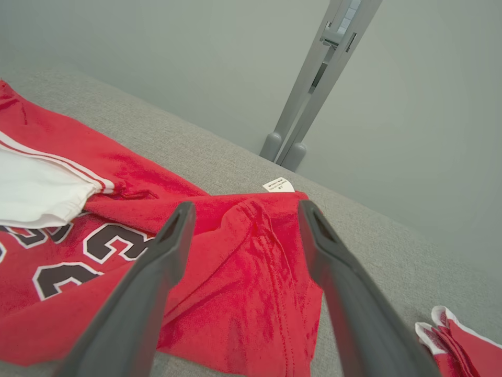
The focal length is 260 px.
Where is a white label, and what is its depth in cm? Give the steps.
Location: (279, 185)
Edges: (264, 184), (291, 184)
Size in pixels = 291 - 264 = 27 px
Actual size ≈ 2.8 cm
Distance from the camera = focal length · actual size / size in pixels = 260 · 2.8 / 27 = 27.0 cm
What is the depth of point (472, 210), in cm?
59.4
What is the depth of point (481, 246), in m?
0.638
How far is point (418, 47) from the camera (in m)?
0.456
